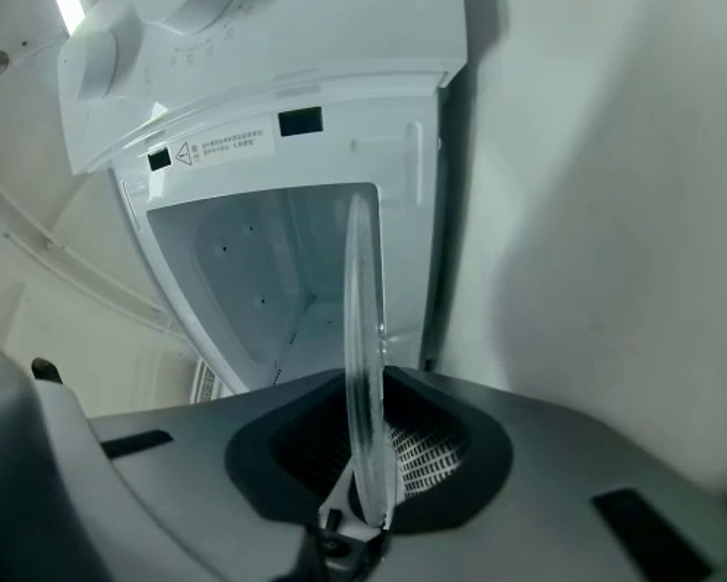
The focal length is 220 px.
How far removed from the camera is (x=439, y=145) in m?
0.088

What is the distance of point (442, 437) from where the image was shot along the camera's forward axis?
0.233ft

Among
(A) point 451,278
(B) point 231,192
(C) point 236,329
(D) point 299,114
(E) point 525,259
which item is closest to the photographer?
(E) point 525,259

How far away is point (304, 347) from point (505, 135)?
0.387 meters

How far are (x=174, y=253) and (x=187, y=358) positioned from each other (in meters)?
3.230

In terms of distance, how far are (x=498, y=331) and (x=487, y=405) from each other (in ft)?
0.095

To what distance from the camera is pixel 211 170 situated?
101 mm

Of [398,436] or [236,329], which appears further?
[236,329]

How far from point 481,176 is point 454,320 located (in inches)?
3.65

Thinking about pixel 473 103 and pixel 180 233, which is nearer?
pixel 473 103

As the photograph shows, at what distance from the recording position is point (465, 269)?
11.7cm

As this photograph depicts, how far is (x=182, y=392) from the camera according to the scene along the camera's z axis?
2258mm

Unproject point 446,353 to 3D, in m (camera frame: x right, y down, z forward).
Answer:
(0.063, 0.048, 0.160)

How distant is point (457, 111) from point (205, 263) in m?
0.246

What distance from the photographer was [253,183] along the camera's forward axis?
105 mm

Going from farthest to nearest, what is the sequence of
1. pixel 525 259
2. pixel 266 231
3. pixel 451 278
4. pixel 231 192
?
pixel 266 231 > pixel 451 278 > pixel 231 192 > pixel 525 259

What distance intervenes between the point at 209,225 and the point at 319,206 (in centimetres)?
20.2

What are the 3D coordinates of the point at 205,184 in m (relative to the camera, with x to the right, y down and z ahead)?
(-0.095, -0.061, 0.106)

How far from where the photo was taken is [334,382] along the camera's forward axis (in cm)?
9.3

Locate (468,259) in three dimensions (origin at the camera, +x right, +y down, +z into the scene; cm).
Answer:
(5.7, -1.6, 11.1)

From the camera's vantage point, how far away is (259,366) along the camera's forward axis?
290 millimetres

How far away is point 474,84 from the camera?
0.066 metres

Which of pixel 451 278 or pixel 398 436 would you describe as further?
pixel 451 278
